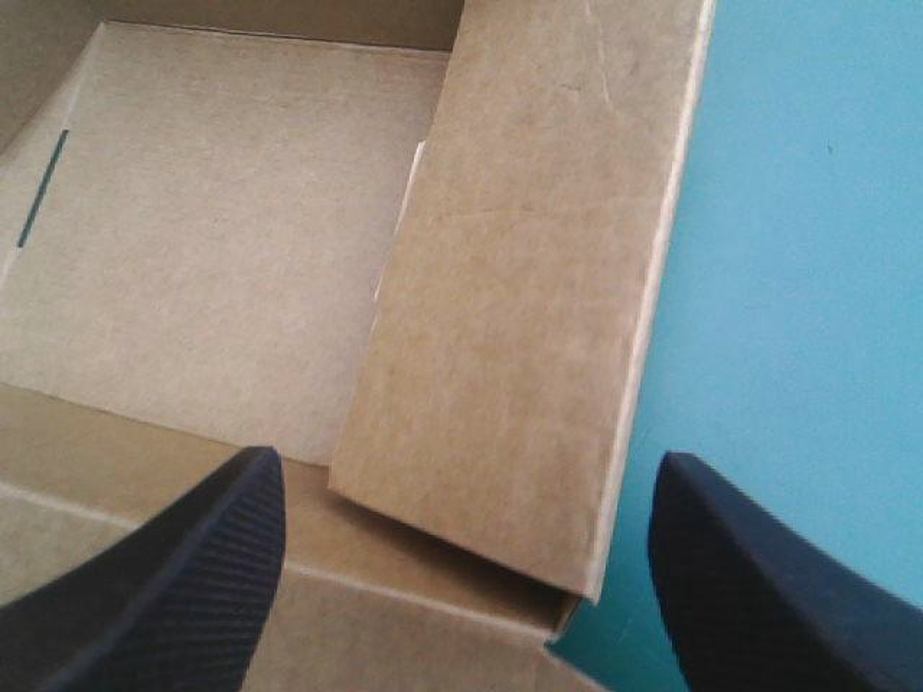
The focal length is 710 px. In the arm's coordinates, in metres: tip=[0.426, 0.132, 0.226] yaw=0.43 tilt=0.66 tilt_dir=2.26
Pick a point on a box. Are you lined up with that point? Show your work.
Box: at (218, 258)
Where the gripper would land if lowered vertically: (534, 506)
Offset right in the image ≈ -0.136 m
Offset up in the image ≈ 0.101 m
Image right, in the arm's axes = (cos(yaw), sin(yaw)) = (cos(0.43), sin(0.43)) = (0.909, 0.417)
Image up, in the arm's axes = (-sin(yaw), cos(yaw)) = (-0.417, 0.909)
Move = offset right · image right + offset up · image up = -0.136 · (0.909, 0.417) + 0.101 · (-0.417, 0.909) = (-0.166, 0.035) m
Target = tip + move = (0.426, 0.132) + (-0.166, 0.035) = (0.260, 0.167) m
Length of the move = √((-0.166)² + 0.035²) = 0.170 m
Lined up (within 0.02 m)? 0.170 ≥ 0.02, so no
